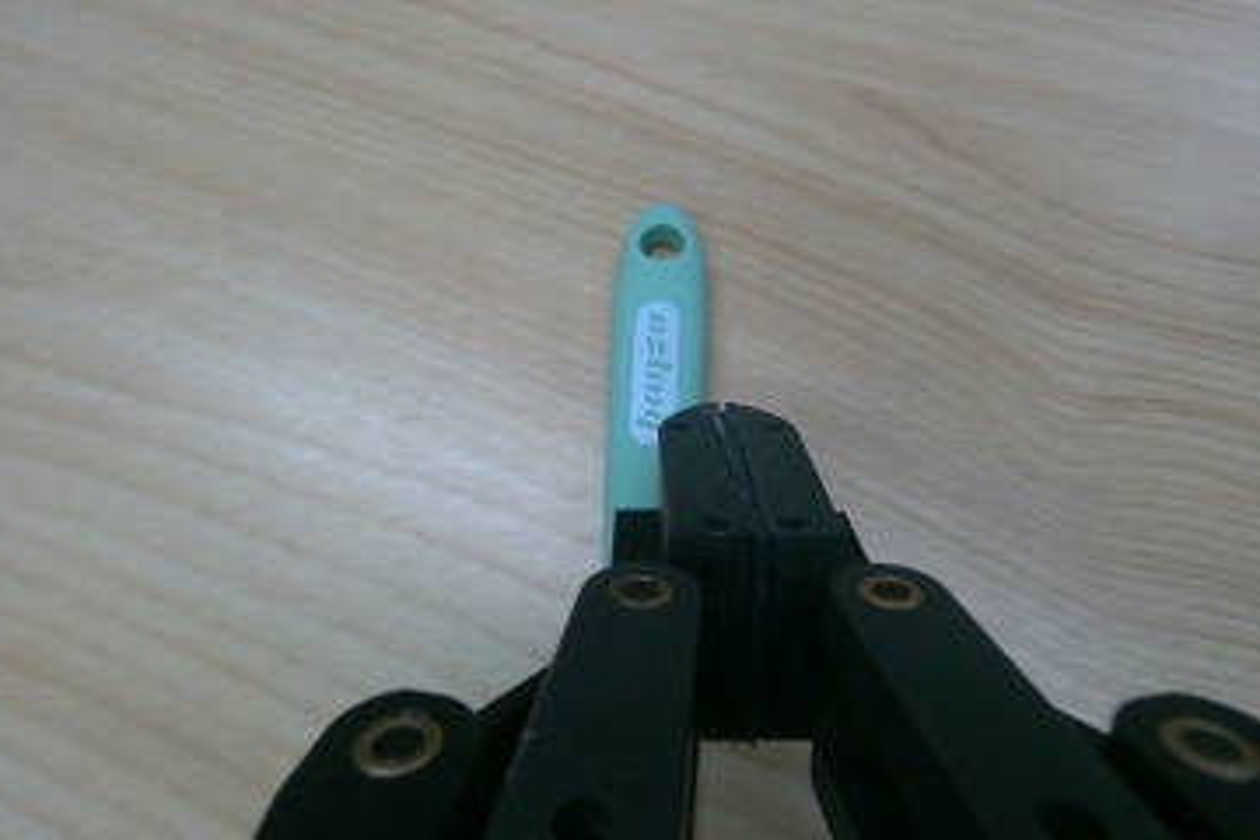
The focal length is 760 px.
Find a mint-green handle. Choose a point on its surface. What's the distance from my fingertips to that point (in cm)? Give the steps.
Where the fingertips would meet: at (713, 463), depth ≈ 11.2 cm
Mint-green handle: at (666, 341), depth ≈ 10.3 cm
Forward = object depth − fingertip depth = 10.3 − 11.2 = -0.9 cm
Right of the fingertips ≈ -0.7 cm
Down from the fingertips ≈ -1.7 cm
Straight-line distance = √(forward² + right² + down²) = √((-0.9)² + (-0.7)² + (-1.7)²) = 2.0 cm
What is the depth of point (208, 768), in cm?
10.8
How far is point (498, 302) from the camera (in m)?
0.133
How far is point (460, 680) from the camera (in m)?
0.110
